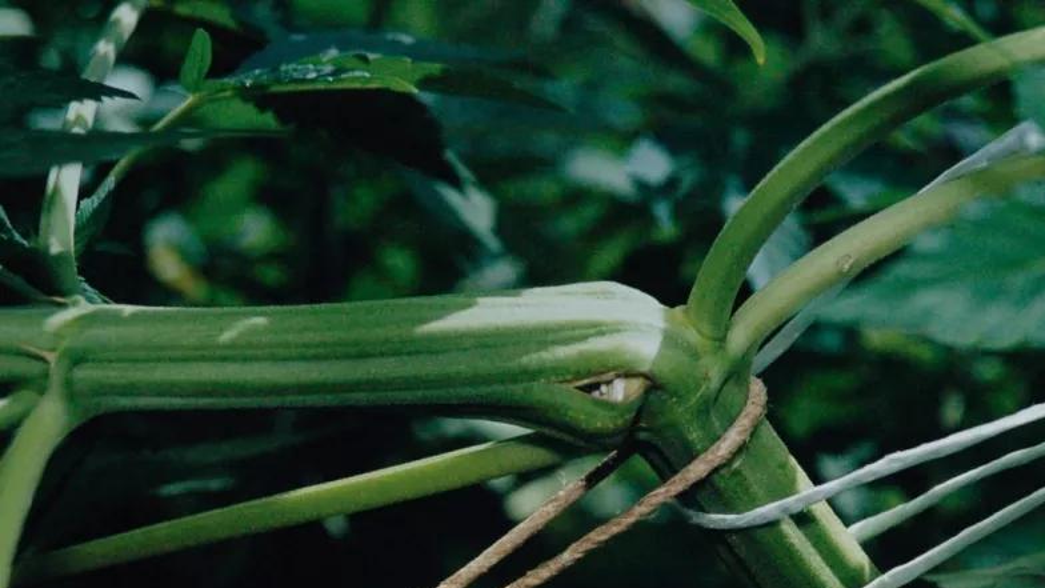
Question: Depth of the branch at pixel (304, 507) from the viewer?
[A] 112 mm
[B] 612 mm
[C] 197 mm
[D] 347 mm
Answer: D

